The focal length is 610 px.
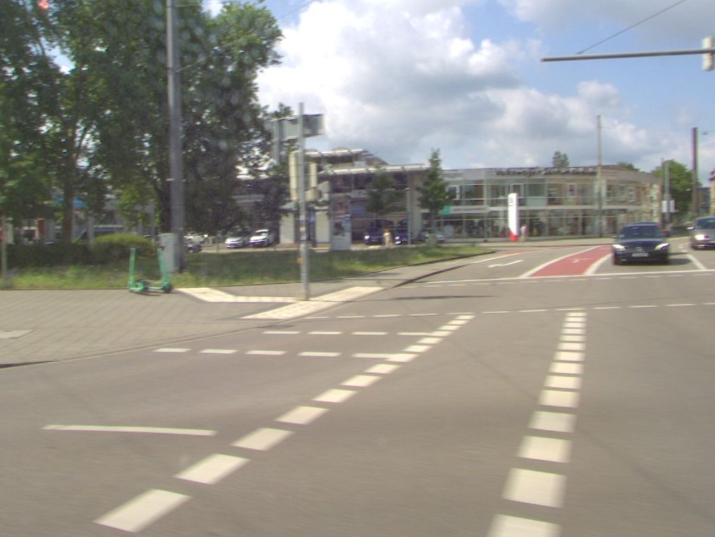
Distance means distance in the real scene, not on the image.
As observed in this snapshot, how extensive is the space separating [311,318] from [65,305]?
5854 millimetres

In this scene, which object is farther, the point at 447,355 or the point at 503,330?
the point at 503,330

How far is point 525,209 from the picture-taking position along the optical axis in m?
65.7

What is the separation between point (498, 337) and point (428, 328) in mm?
1356

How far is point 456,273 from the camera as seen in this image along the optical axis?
77.8 ft

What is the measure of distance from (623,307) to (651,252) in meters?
11.3

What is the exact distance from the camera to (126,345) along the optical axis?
29.4 feet

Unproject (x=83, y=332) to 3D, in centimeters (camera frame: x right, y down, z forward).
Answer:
(-474, 108, 1013)

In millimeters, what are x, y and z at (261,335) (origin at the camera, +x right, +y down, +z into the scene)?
(-1611, 1070, 10074)

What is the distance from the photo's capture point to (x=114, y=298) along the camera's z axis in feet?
48.1

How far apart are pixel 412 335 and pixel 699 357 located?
3741 mm

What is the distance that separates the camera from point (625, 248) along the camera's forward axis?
77.5ft

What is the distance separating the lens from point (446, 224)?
7542cm

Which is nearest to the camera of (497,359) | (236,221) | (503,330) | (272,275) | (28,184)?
(497,359)

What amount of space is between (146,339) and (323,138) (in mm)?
6725

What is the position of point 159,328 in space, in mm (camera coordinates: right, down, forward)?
(-3581, 1042, 10725)

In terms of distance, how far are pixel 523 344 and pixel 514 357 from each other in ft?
3.33

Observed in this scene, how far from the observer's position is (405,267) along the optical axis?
25758 millimetres

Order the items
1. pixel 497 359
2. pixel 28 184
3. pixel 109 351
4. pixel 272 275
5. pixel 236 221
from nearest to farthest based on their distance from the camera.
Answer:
pixel 497 359 → pixel 109 351 → pixel 28 184 → pixel 272 275 → pixel 236 221

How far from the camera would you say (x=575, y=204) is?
68.1 metres

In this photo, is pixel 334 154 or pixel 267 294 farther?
pixel 334 154

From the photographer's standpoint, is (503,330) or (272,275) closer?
(503,330)

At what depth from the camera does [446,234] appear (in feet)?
216
